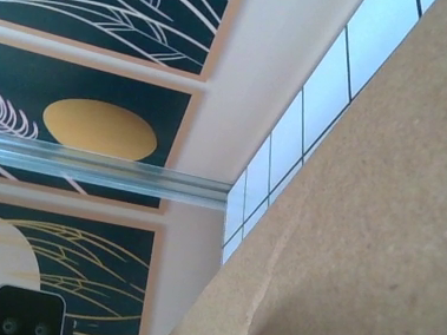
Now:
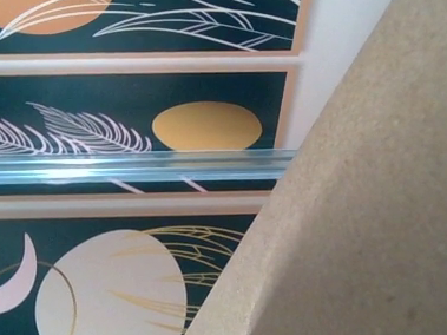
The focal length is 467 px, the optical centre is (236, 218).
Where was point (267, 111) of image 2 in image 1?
[164, 128]
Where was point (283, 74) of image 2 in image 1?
[187, 96]
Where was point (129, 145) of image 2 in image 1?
[13, 127]
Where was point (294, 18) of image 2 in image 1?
[208, 45]
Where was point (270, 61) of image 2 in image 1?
[178, 80]
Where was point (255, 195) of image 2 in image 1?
[135, 208]
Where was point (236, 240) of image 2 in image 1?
[106, 248]
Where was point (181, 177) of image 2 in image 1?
[62, 173]
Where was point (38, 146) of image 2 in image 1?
out of view
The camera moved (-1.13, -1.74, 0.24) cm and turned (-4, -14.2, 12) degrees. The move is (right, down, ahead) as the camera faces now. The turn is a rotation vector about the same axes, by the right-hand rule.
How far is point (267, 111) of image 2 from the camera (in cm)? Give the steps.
Match in image 1: (164, 128)
Lens distortion: small
With the camera's turn undone = (164, 128) rotated by (4, 14.2, -12) degrees = (259, 100)
Parallax in y = 100 − 111 = -11 px
Pixels from centre = 100 − 218 = -118 px
Depth = (focal length × move down − pixels from centre × move ahead) ÷ parallax = (467 × (-1.74) − (-118) × 0.24) ÷ (-11) = (-812.58 − (-28.32)) ÷ (-11) = -784.26 ÷ (-11) = 71.3 cm
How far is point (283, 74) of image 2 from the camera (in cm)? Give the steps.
Match in image 1: (187, 96)
Lens distortion: small
With the camera's turn undone = (187, 96) rotated by (4, 14.2, -12) degrees = (274, 62)
Parallax in y = 62 − 74 = -12 px
Pixels from centre = 62 − 218 = -156 px
Depth = (focal length × move down − pixels from centre × move ahead) ÷ parallax = (467 × (-1.74) − (-156) × 0.24) ÷ (-12) = (-812.58 − (-37.44)) ÷ (-12) = -775.14 ÷ (-12) = 64.6 cm
